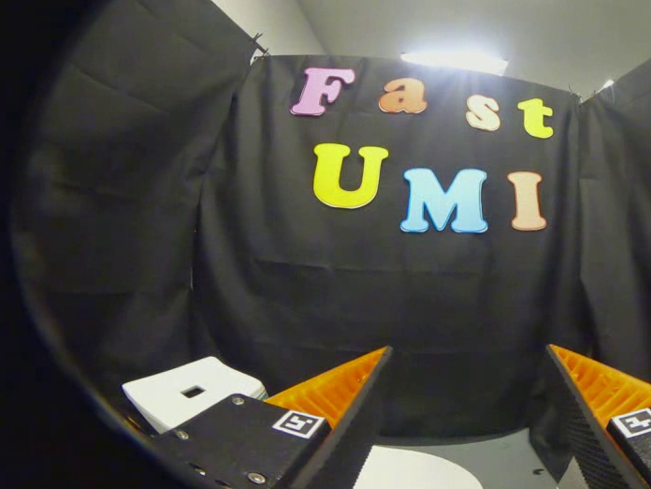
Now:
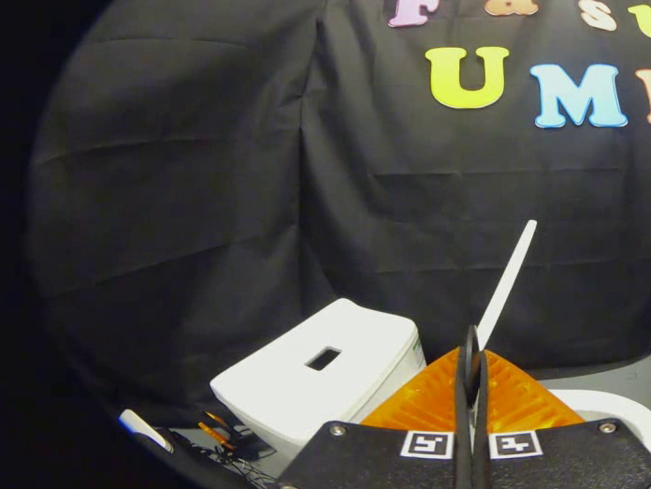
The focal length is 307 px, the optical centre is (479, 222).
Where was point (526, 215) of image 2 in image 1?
[386, 310]
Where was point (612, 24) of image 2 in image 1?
[495, 123]
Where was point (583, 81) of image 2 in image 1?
[451, 186]
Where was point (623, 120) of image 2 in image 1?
[483, 226]
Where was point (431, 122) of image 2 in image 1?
[309, 217]
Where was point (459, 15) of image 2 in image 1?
[354, 109]
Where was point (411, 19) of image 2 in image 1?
[310, 108]
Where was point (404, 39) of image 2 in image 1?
[300, 129]
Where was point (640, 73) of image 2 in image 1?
[512, 176]
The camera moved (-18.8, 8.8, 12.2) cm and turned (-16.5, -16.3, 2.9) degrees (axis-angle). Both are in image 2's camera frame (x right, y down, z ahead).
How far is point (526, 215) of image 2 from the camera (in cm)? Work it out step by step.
In image 1: (386, 310)
Lens distortion: too large to triangulate
Estimated depth ≈ 110.2 cm
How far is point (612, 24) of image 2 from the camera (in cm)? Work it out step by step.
In image 1: (495, 123)
Lens distortion: too large to triangulate
Estimated depth ≈ 100.5 cm
